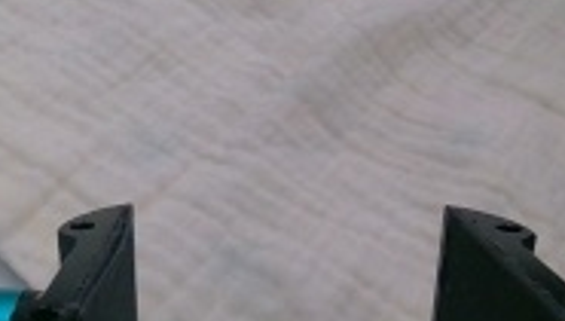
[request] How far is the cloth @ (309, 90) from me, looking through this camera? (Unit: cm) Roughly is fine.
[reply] 22 cm
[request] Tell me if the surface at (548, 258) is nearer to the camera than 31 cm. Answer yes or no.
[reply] yes
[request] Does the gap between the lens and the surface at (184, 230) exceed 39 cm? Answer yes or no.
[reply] no
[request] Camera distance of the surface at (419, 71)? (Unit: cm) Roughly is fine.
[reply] 24 cm
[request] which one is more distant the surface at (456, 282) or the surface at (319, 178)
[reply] the surface at (319, 178)
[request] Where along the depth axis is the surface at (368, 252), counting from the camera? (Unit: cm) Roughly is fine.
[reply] 18 cm
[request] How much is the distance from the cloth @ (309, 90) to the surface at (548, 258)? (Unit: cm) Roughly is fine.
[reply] 9 cm
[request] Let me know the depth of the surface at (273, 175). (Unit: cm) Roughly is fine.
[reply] 19 cm
